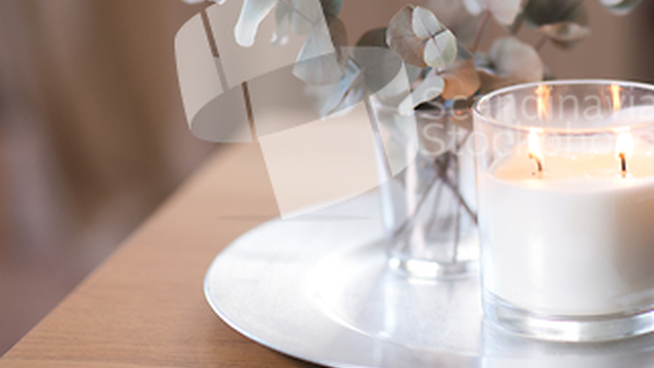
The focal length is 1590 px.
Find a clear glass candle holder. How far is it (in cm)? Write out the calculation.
Location: (581, 208)
Edges: (579, 82), (581, 340)
Span in the image = √((581 - 579)² + (340 - 82)²) = 258 px
Physical span ≈ 11.8 cm
Depth = focal length × physical span / span in the image = 1590 × 11.8 / 258 = 72.7 cm
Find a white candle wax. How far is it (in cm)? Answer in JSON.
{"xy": [581, 232], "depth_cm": 71.9}
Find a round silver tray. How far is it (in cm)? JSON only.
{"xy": [462, 348], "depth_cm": 72.7}
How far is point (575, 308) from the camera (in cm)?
72.4
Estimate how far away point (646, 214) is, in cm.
72.5
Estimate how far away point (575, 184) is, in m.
0.721
